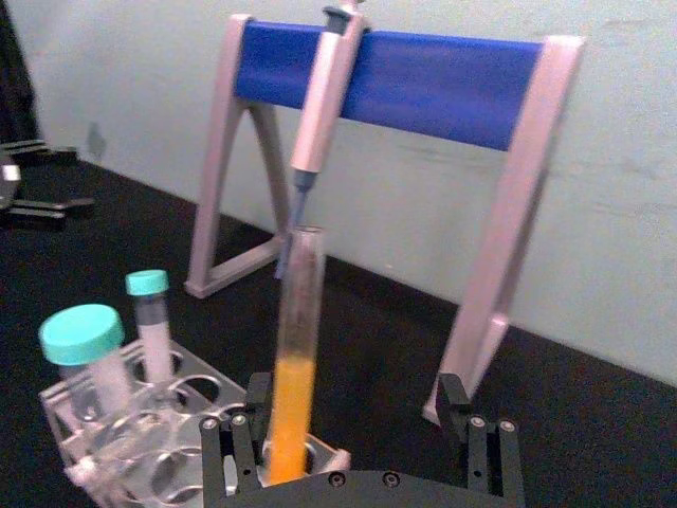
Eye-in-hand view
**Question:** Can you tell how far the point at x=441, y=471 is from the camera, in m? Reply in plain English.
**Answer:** The point at x=441, y=471 appears at a camera distance of 0.289 m.

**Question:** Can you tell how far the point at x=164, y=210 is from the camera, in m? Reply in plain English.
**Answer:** The point at x=164, y=210 appears at a camera distance of 0.643 m.

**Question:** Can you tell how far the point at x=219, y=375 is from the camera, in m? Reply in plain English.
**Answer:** The point at x=219, y=375 appears at a camera distance of 0.258 m.

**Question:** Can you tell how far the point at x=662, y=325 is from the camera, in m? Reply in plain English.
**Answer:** The point at x=662, y=325 appears at a camera distance of 0.372 m.

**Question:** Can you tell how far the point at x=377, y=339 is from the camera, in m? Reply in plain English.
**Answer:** The point at x=377, y=339 appears at a camera distance of 0.410 m.

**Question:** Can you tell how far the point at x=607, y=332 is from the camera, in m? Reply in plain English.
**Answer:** The point at x=607, y=332 appears at a camera distance of 0.399 m.

